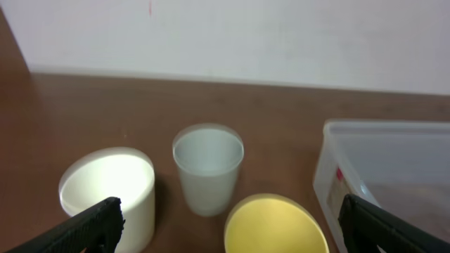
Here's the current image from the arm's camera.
how far should the hand go to the side and up or down to be in front of the yellow cup seen at <271, 227>
[centimetres] Leave out the unit. Use signs: + is right and down. -> (4.0, 9.8)
How far off is the container seen at <383, 164> from whoever took this picture, in centimetres? Leave out the unit. -> 30.0
You're trying to reach the container seen at <383, 164>. Move left or right? -> right
By how much, and which way, is the smooth white cup seen at <113, 173> off to the side of the gripper, in centimetres? Leave out the unit. Count right as positive. -> -11.5
